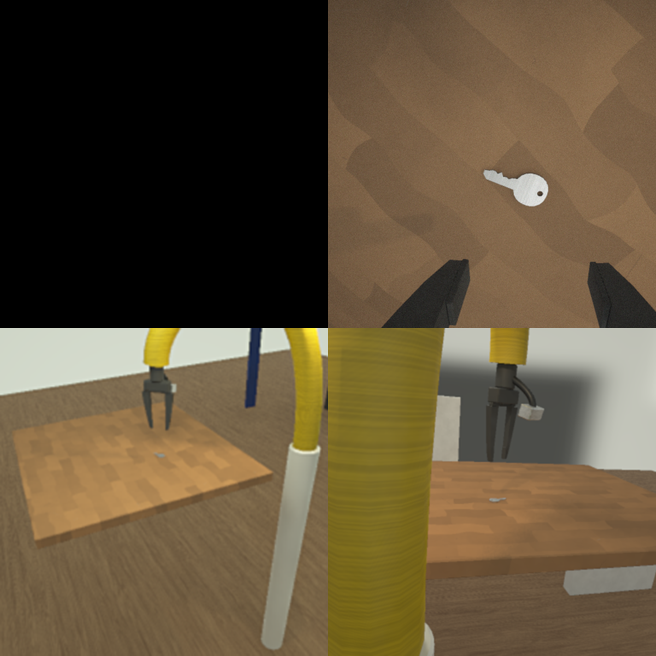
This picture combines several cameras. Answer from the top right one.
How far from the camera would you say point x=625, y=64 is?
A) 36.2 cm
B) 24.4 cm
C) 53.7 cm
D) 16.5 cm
D) 16.5 cm
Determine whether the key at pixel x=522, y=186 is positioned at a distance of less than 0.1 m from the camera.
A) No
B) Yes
A) No
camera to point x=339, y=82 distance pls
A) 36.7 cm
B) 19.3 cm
B) 19.3 cm
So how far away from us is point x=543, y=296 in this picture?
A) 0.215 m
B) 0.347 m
A) 0.215 m
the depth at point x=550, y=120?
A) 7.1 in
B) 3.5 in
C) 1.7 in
A) 7.1 in
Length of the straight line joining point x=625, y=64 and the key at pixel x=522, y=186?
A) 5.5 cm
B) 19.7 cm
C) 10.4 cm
C) 10.4 cm
